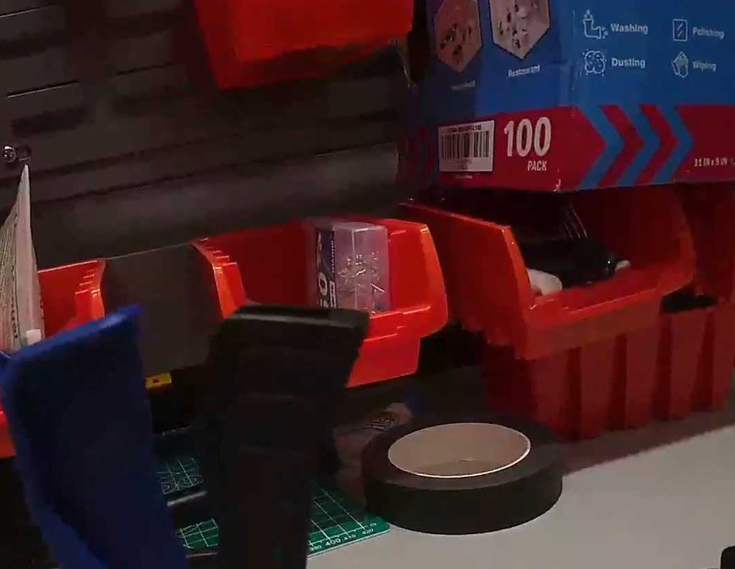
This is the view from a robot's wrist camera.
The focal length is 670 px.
Please tell me the depth of point x=484, y=42 as seen from the camera.
~35.7 cm
I'd like to know which is nearer the camera: point x=440, y=191 or the black tape roll located at x=464, y=477.
the black tape roll located at x=464, y=477
What is the distance between the camera and point x=87, y=119?
~43.4 cm
Range to point x=85, y=25?
~42.8 cm
is the camera less than 79 cm away from point x=389, y=259
Write 1 for yes and 0 for no.
1
Point x=355, y=295 is how far from the camera?
~34.2 cm
From this vantage point, how far off is point x=524, y=234?
~40.3 cm
